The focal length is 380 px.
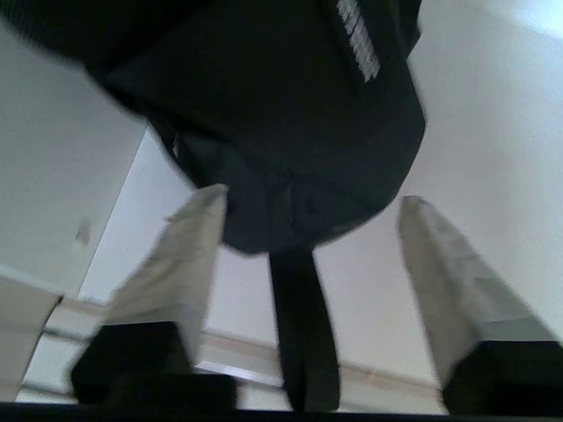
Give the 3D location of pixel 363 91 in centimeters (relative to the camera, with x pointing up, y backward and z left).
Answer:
(5.6, -17.8, -3.9)

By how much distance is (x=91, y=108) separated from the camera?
23.5 cm

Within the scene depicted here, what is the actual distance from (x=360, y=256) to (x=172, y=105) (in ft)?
0.823

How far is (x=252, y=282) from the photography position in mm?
327

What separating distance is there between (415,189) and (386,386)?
18.8 centimetres

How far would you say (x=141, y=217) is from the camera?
32.4 centimetres

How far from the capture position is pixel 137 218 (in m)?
0.323

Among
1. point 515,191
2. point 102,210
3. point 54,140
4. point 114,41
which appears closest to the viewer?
point 114,41

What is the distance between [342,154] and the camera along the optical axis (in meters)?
0.195

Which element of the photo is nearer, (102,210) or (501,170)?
(102,210)

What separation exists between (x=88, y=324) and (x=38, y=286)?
5.9 centimetres

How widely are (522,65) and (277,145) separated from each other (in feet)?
1.439

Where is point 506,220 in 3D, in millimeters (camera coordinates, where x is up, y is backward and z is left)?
(-10, -393, -234)

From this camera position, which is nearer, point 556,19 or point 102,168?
point 102,168

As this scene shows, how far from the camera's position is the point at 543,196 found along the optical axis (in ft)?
1.347

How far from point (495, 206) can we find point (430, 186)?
0.075 meters

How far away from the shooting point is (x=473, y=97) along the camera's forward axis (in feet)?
1.423

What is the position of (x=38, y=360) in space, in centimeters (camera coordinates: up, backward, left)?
(-11.4, -28.2, 18.4)

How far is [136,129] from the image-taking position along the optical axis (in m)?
0.320

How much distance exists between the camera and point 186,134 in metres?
0.158

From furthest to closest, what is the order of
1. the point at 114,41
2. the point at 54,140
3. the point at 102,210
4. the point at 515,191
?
the point at 515,191 → the point at 102,210 → the point at 54,140 → the point at 114,41

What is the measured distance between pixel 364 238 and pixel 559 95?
0.326 m
